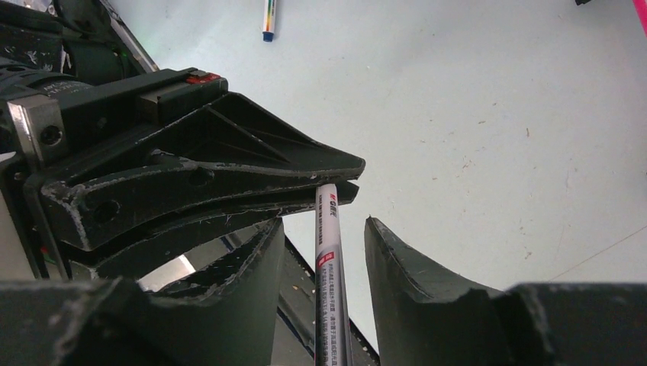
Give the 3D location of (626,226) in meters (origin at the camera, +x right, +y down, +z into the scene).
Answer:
(0.249, 0.035, 0.269)

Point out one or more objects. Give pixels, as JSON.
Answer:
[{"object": "slim white marker pen", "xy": [328, 267]}]

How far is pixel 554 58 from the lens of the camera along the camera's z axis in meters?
0.26

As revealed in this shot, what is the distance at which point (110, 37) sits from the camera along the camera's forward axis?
35.2cm

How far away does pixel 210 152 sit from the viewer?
0.493 ft

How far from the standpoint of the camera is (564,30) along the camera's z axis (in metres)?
0.25

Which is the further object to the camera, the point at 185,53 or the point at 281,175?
the point at 185,53

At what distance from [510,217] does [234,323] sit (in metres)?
0.29

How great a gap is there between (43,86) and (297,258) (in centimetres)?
26.7

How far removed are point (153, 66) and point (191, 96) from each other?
0.854ft

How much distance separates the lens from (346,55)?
29.9 centimetres

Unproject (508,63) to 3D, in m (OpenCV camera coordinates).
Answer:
(0.150, -0.099, 0.267)

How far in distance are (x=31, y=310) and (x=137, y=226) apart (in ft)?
0.32

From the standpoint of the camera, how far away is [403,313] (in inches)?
2.64

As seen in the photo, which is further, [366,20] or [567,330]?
[366,20]

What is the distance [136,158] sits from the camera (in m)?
0.12

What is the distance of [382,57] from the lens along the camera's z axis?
11.47 inches

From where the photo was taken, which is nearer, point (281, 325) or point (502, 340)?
point (502, 340)
